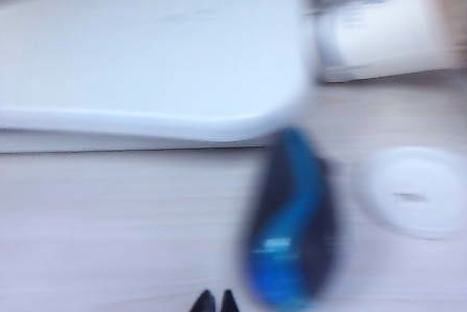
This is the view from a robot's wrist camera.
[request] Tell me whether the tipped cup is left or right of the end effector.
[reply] Right.
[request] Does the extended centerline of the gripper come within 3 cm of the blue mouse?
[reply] No.
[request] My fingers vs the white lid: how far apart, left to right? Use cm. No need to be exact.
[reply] 10 cm to the right.
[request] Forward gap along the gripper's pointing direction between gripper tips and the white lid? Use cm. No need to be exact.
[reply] 16 cm.
